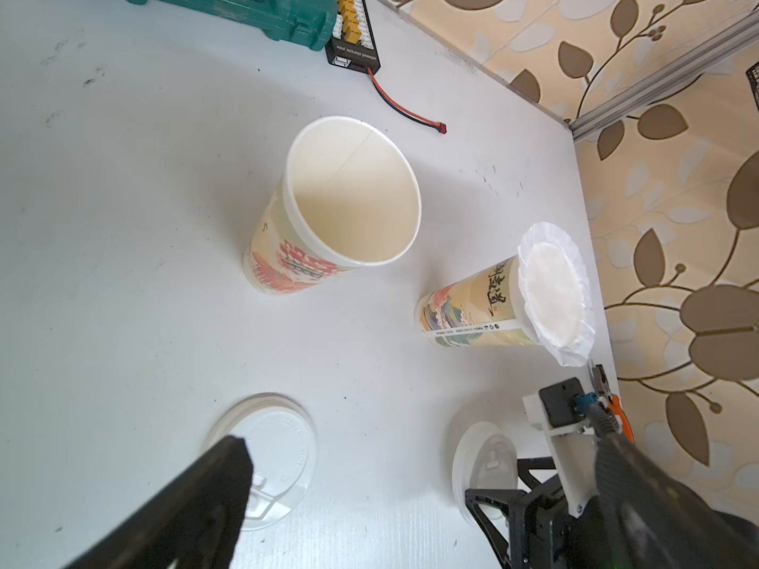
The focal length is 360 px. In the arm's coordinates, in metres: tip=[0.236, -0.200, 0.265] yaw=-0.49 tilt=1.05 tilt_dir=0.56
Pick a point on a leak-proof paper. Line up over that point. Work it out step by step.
Leak-proof paper: at (555, 299)
Where the gripper would land: (211, 423)
Offset right in the picture ~ 0.204 m
Offset up in the picture ~ 0.089 m
Picture right, in the arm's axes = (cos(yaw), sin(yaw)) = (cos(-0.49), sin(-0.49)) = (0.882, -0.471)
Picture up, in the arm's axes = (-sin(yaw), cos(yaw)) = (0.471, 0.882)
Move = offset right * picture right + offset up * picture up = 0.204 * (0.882, -0.471) + 0.089 * (0.471, 0.882) = (0.222, -0.018) m
New position = tip + move = (0.236, -0.200) + (0.222, -0.018) = (0.458, -0.218) m
Length of the move = sqrt(0.222**2 + (-0.018)**2) = 0.223 m
Lined up before moving (within 0.02 m)? 0.223 >= 0.02, so no
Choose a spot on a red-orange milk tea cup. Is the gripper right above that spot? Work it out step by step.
Red-orange milk tea cup: at (351, 194)
Where the gripper would land: (211, 423)
Offset right in the picture ~ 0.040 m
Offset up in the picture ~ 0.150 m
Picture right, in the arm's axes = (cos(yaw), sin(yaw)) = (cos(-0.49), sin(-0.49)) = (0.882, -0.471)
Picture up, in the arm's axes = (-sin(yaw), cos(yaw)) = (0.471, 0.882)
Move = offset right * picture right + offset up * picture up = 0.040 * (0.882, -0.471) + 0.150 * (0.471, 0.882) = (0.106, 0.113) m
New position = tip + move = (0.236, -0.200) + (0.106, 0.113) = (0.342, -0.087) m
Length of the move = sqrt(0.106**2 + 0.113**2) = 0.155 m
Lined up (within 0.02 m)? 0.155 >= 0.02, so no
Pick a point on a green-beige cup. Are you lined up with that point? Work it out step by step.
Green-beige cup: at (472, 304)
Where the gripper would land: (211, 423)
Offset right in the picture ~ 0.176 m
Offset up in the picture ~ 0.094 m
Picture right, in the arm's axes = (cos(yaw), sin(yaw)) = (cos(-0.49), sin(-0.49)) = (0.882, -0.471)
Picture up, in the arm's axes = (-sin(yaw), cos(yaw)) = (0.471, 0.882)
Move = offset right * picture right + offset up * picture up = 0.176 * (0.882, -0.471) + 0.094 * (0.471, 0.882) = (0.200, 0.000) m
New position = tip + move = (0.236, -0.200) + (0.200, 0.000) = (0.436, -0.200) m
Length of the move = sqrt(0.200**2 + 0.000**2) = 0.200 m
Lined up (within 0.02 m)? 0.200 >= 0.02, so no
